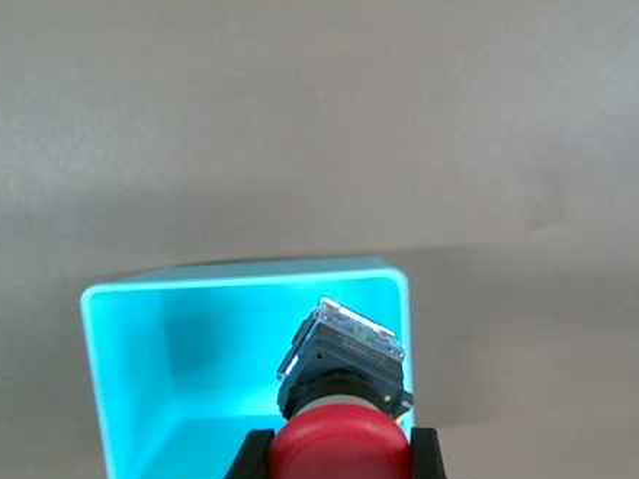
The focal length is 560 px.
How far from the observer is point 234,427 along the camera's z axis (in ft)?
1.07

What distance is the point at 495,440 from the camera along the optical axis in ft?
1.08

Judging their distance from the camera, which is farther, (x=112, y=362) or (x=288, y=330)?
(x=288, y=330)

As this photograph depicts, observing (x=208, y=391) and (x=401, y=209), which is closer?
(x=401, y=209)

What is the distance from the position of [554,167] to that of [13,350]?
0.32 metres

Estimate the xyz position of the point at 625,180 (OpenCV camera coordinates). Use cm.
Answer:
(17.0, -3.3, 29.8)

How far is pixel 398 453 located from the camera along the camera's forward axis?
139mm

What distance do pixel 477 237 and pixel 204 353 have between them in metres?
0.17

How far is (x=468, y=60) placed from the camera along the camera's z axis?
0.29 m

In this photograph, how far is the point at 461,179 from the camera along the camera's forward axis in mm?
305

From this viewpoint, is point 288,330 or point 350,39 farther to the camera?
point 288,330

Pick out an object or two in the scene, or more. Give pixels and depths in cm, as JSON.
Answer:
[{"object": "box", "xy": [148, 388], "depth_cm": 30.6}, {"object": "red button", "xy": [340, 478], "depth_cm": 13.9}]

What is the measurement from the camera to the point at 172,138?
31.2 centimetres

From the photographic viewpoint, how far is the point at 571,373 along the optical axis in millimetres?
318

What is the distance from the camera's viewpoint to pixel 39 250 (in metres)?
0.33

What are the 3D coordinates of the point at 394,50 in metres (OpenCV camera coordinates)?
(0.040, -0.100, 0.296)

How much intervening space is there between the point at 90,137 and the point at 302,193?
0.12 metres

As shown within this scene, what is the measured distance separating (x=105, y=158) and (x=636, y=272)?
304 mm
